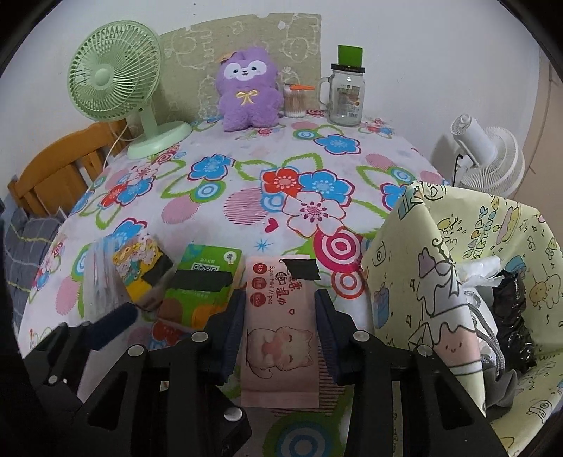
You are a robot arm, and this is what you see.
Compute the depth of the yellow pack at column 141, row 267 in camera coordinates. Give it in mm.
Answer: Somewhere near 166 mm.
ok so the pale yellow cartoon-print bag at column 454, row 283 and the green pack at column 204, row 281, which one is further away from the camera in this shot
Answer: The green pack.
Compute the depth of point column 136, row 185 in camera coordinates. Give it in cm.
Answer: Its depth is about 30.6 cm.
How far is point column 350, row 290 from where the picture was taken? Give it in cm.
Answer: It's roughly 17.2 cm from the lens.
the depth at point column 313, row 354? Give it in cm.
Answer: That's 10.1 cm.
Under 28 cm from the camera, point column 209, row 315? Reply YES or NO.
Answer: YES
